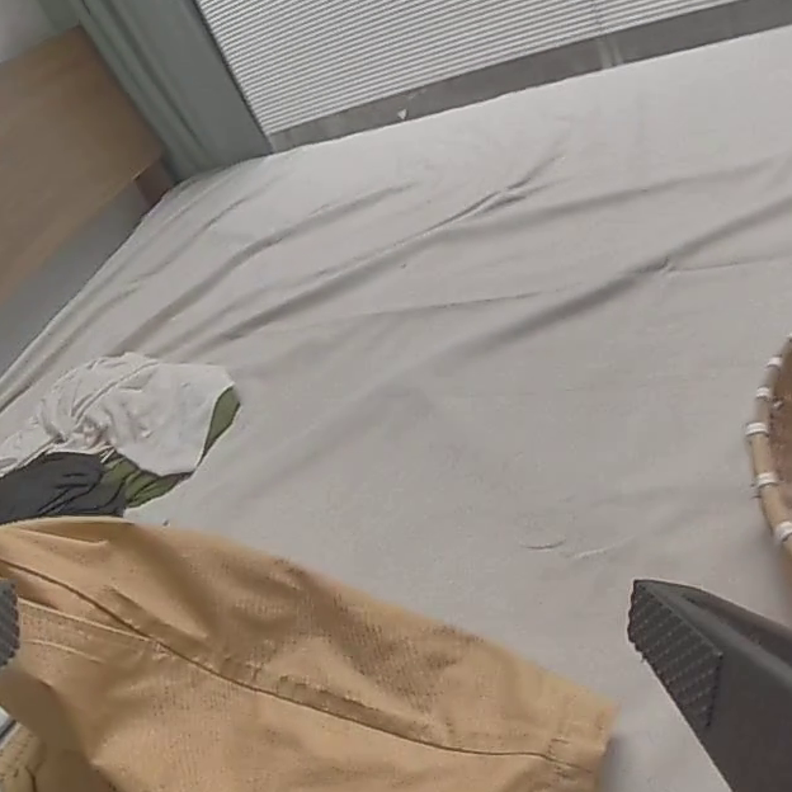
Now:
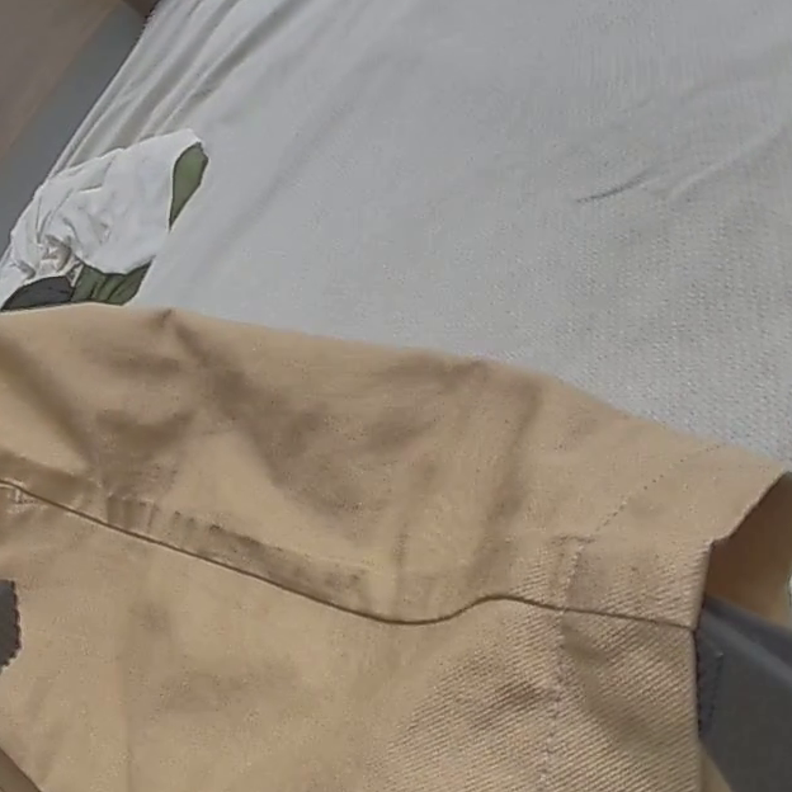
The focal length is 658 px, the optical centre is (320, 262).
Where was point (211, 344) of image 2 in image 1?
[320, 585]
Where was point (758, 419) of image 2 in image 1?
[593, 675]
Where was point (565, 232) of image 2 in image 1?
[513, 563]
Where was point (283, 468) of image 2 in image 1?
[368, 666]
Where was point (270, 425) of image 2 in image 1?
[362, 642]
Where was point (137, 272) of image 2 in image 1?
[172, 478]
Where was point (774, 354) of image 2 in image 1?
[604, 648]
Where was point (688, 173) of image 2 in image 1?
[582, 549]
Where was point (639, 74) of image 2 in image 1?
[567, 481]
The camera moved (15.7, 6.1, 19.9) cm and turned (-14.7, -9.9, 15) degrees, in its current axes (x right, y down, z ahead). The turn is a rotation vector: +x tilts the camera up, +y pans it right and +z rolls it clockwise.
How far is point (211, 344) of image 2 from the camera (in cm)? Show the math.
Same point in image 1: (320, 585)
Lens distortion: too large to triangulate
Estimated depth ≈ 22.2 cm
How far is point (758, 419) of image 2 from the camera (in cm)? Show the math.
Same point in image 1: (593, 675)
Lens distortion: too large to triangulate
Estimated depth ≈ 15.0 cm
